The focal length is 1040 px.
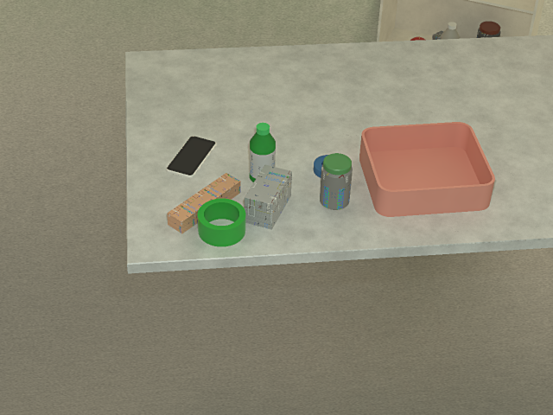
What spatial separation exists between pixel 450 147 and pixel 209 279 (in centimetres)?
108.3

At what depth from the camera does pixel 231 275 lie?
329.2cm

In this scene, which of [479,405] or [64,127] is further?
[64,127]

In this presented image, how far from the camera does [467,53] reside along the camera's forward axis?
279.9 cm

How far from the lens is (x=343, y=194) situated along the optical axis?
2.261 m

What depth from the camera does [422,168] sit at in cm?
241.0

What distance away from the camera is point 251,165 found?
7.666 feet

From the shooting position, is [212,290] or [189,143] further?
[212,290]

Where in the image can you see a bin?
(424, 169)

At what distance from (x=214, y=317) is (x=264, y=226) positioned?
3.185 ft

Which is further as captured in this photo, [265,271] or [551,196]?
[265,271]

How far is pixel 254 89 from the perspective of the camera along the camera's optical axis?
2.642 metres

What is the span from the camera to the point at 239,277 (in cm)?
328.4

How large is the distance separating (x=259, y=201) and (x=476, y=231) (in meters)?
0.478

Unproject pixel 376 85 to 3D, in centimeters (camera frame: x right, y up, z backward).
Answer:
(25.7, 31.5, -267.1)

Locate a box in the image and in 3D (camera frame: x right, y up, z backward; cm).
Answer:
(192, 205), at (-18.2, 0.5, -224.0)

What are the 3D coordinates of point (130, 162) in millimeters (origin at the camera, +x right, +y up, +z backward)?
(-338, 105, -2404)

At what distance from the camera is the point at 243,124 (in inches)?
99.44

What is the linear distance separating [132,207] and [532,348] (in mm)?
1412
